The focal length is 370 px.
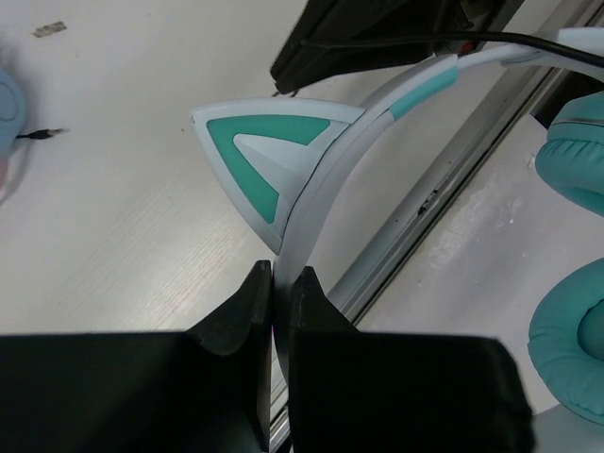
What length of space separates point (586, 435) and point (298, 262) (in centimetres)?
14.4

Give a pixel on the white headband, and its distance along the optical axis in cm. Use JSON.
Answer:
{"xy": [326, 193], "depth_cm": 12.0}

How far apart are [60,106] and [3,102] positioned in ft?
0.168

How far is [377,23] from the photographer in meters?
0.159

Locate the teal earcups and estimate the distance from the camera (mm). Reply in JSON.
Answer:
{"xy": [576, 349], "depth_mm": 154}

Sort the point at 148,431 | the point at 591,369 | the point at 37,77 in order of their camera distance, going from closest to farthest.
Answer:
the point at 148,431 → the point at 591,369 → the point at 37,77

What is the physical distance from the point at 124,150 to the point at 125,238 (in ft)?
0.288

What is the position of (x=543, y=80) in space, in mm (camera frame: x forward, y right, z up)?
(416, 273, 169)

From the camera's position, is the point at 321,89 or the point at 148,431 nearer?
the point at 148,431

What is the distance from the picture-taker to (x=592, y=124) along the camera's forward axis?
5.15 inches

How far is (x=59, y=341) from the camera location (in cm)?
3.4

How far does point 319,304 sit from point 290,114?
5.8 centimetres

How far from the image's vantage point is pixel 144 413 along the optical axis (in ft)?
0.103

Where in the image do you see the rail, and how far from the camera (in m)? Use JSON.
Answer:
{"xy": [444, 179], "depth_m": 0.402}

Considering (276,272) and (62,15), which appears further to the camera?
(62,15)

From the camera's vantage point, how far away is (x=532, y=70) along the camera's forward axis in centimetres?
41.6

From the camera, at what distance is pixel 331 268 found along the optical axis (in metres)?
0.387

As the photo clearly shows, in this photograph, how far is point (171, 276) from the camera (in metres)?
0.371

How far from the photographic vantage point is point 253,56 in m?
0.383

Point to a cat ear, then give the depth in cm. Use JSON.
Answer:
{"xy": [264, 156], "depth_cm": 11.9}

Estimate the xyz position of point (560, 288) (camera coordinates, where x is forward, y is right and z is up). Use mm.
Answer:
(167, 117, -26)
